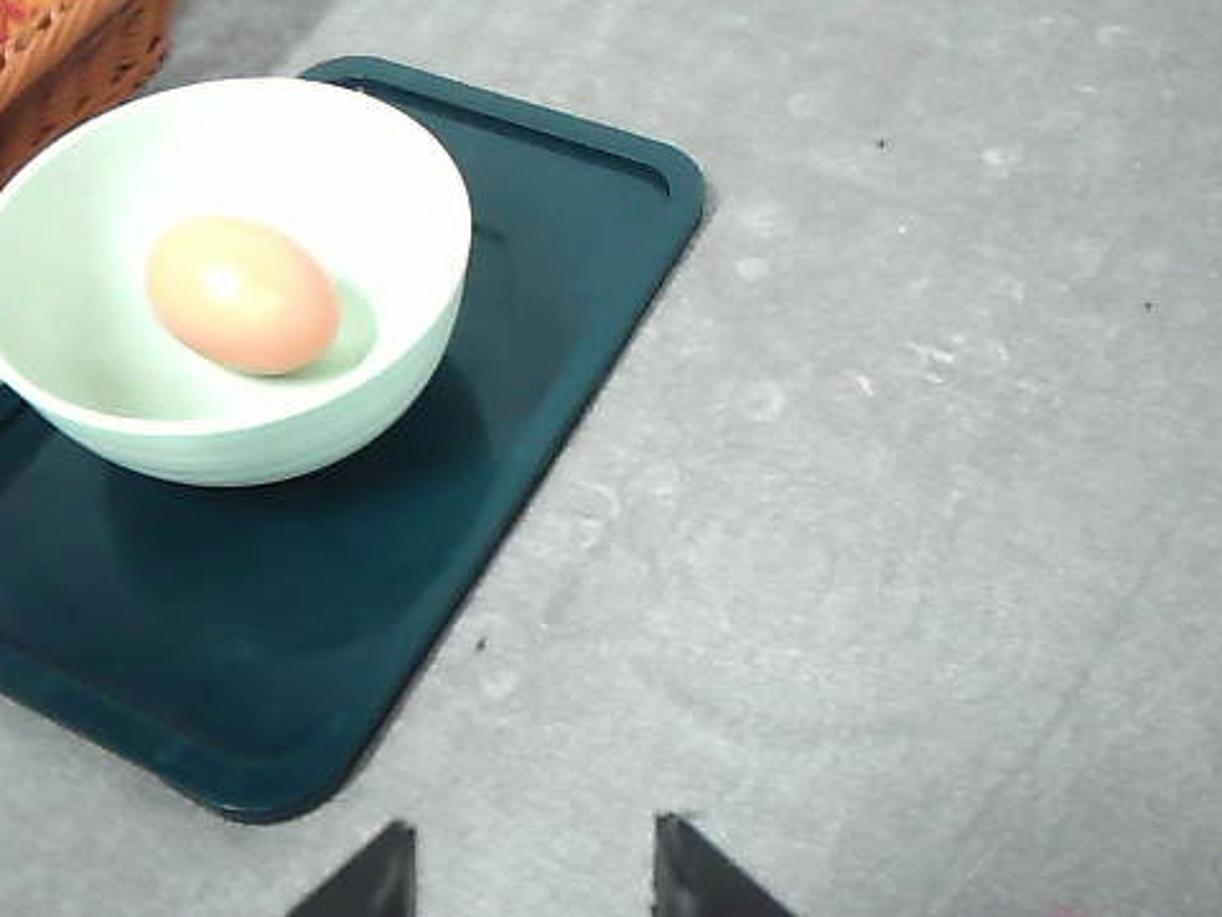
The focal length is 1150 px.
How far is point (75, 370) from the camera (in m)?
0.321
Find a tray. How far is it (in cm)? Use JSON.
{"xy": [230, 635], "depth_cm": 31.1}
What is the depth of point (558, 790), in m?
0.289
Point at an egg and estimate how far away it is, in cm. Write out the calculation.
Pixel: (235, 289)
Opposite edges: (154, 250), (332, 338)
Size in the image = √((332 - 154)² + (338 - 250)²) = 199 px
True size ≈ 5.5 cm
Depth = focal length · true size / size in the image = 1150 · 5.5 / 199 = 31.8 cm
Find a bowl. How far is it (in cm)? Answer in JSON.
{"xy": [319, 161], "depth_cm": 34.6}
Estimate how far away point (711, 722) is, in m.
0.297
